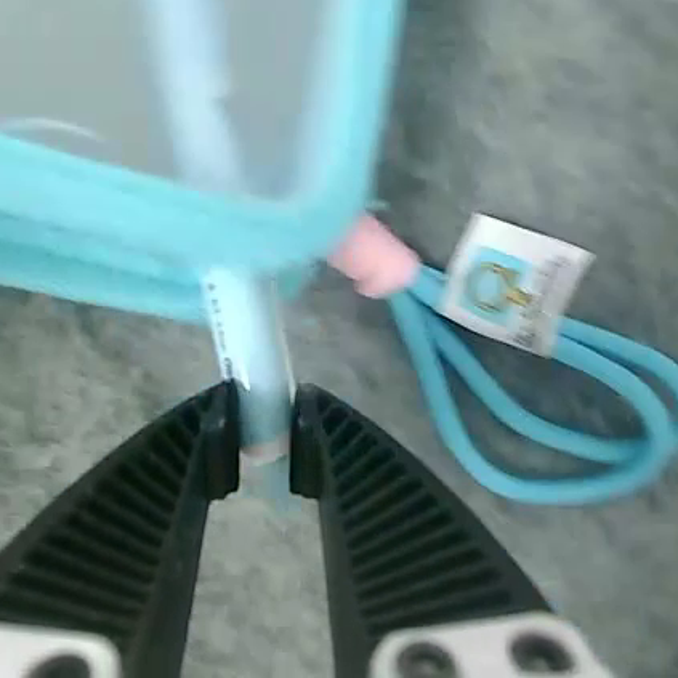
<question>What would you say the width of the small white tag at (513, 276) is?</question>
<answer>3.2 cm</answer>
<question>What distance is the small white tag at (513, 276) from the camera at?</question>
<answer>18.4 cm</answer>
